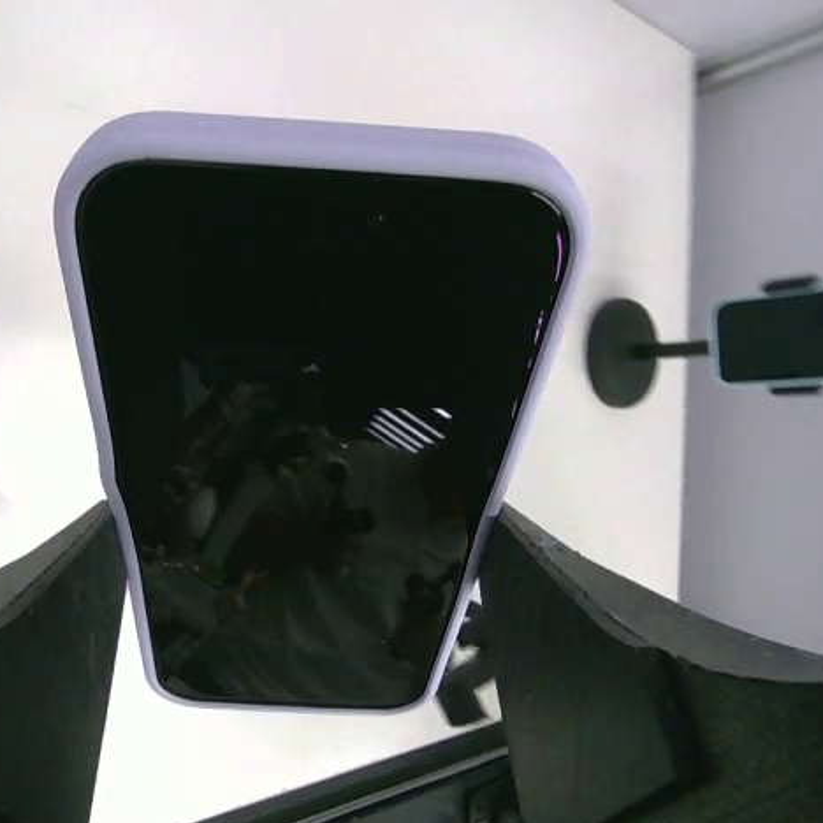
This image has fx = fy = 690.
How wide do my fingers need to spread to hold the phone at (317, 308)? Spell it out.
Seventy-five millimetres
